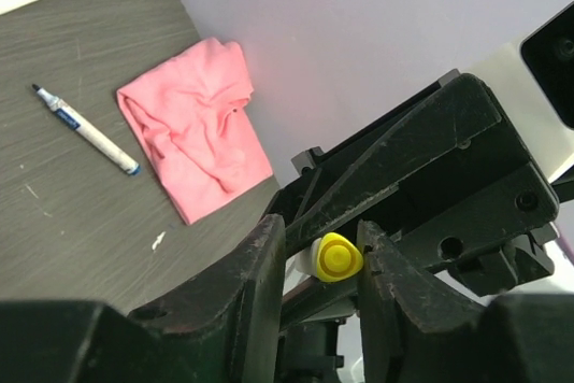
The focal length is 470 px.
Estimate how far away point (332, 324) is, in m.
0.523
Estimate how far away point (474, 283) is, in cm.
29.9
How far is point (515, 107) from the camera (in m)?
0.187
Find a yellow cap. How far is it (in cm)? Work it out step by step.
Location: (340, 259)
Edges: (339, 235), (339, 280)
Size in pixels = 280 - 235 = 45 px
Real size ~ 1.2 cm
Depth = focal length * real size / size in pixels = 470 * 1.2 / 45 = 12.5 cm
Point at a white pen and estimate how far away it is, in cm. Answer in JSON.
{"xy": [61, 109], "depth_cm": 47.7}
